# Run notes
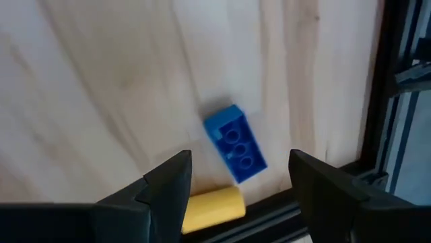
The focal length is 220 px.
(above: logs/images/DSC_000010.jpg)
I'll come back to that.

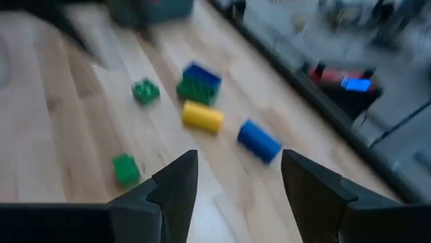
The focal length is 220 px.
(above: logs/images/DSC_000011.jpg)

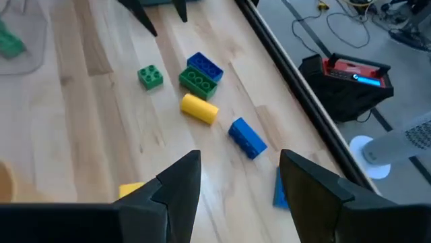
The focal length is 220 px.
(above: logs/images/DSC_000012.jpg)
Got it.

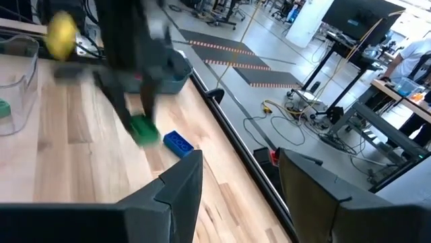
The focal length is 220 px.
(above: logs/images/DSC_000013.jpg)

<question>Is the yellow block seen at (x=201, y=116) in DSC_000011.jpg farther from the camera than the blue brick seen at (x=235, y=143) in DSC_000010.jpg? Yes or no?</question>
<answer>Yes.</answer>
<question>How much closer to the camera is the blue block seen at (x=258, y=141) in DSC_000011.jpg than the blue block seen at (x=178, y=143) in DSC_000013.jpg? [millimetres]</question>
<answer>169 mm.</answer>
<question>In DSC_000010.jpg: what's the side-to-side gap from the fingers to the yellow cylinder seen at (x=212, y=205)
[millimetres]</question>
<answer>Left by 16 mm.</answer>
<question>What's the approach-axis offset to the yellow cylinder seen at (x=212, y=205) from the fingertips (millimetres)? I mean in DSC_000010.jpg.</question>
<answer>About 66 mm.</answer>
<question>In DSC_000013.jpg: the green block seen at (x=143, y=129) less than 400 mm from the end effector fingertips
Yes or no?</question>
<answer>Yes.</answer>
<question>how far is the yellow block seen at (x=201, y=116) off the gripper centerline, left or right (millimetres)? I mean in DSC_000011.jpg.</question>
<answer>Left by 36 mm.</answer>
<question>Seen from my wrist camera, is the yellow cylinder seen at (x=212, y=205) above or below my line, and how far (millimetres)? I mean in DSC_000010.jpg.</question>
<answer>Down by 86 mm.</answer>
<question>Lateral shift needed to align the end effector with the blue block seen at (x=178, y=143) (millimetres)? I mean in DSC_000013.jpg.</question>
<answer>Left by 99 mm.</answer>
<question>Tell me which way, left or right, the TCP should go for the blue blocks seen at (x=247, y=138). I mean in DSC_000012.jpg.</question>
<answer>Right.</answer>
